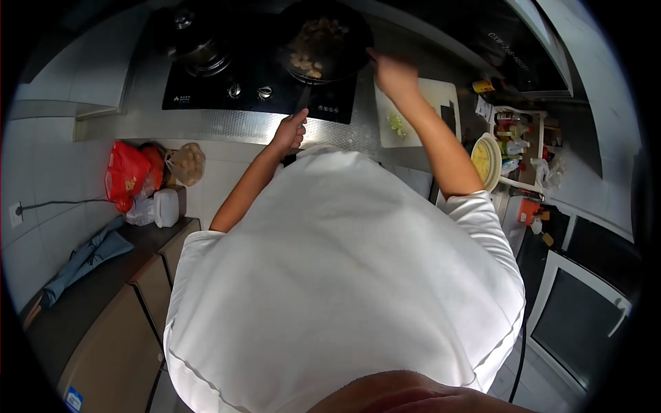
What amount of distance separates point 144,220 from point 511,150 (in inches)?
84.89

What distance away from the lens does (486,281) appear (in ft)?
0.58

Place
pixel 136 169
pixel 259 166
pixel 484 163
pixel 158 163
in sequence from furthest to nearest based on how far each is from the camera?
pixel 158 163
pixel 136 169
pixel 484 163
pixel 259 166

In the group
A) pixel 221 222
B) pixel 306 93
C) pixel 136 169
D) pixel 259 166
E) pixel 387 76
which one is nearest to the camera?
pixel 387 76

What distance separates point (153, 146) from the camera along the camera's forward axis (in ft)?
3.33

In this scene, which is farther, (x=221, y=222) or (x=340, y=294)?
(x=221, y=222)

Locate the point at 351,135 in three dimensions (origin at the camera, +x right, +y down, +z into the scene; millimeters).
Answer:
(102, -233, 715)

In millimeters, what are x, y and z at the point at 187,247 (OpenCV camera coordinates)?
(-258, 86, 339)

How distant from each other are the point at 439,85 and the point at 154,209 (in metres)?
1.73

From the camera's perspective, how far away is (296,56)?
1.771 ft

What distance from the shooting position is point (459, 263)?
20.4 cm

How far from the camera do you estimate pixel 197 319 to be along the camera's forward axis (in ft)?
0.60

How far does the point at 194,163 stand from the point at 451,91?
157.2 centimetres

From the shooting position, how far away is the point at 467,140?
0.79m

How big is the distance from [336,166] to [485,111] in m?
0.94

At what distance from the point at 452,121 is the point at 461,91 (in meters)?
0.18

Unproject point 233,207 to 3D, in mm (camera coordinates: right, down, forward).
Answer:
(-184, 11, 414)

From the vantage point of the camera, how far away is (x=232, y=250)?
258 mm

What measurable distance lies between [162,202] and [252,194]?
1066 millimetres

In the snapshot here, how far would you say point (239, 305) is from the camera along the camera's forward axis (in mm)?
194

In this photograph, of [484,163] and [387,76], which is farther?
[484,163]

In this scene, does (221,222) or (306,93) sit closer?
(221,222)

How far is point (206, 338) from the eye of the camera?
166mm
